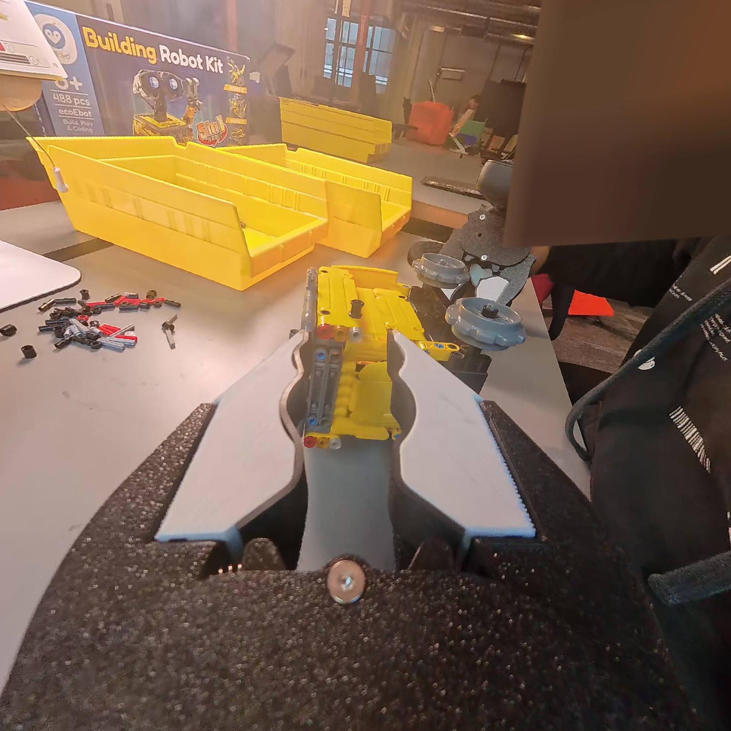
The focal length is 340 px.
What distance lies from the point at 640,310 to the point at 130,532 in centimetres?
344.2

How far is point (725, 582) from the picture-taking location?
0.154 metres

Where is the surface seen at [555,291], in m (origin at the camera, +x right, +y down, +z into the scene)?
(0.597, -0.232, 1.074)

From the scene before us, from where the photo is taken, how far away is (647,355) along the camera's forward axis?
250 millimetres

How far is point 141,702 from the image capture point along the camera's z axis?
0.039 metres

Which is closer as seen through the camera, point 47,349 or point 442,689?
point 442,689

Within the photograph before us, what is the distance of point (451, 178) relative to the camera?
41.00 inches

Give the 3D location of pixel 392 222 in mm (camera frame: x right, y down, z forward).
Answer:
(46, -242, 570)

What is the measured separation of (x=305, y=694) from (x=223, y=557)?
27mm

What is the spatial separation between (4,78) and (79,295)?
186mm

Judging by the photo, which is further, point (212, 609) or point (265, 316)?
point (265, 316)

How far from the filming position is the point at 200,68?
0.544 meters

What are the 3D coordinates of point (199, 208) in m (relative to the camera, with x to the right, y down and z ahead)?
(-0.172, -0.163, 0.345)

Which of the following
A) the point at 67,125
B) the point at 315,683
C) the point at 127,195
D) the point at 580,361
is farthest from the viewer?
the point at 580,361

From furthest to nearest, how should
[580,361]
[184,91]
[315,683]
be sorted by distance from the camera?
[580,361] > [184,91] > [315,683]

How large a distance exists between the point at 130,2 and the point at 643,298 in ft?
2.657

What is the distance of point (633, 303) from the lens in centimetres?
42.9

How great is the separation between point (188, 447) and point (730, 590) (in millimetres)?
239

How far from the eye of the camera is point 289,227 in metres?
0.536

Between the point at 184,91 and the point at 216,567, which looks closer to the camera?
the point at 216,567

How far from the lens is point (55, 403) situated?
0.231 meters

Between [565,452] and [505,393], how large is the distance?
7.5 centimetres

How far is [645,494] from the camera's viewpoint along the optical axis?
219mm
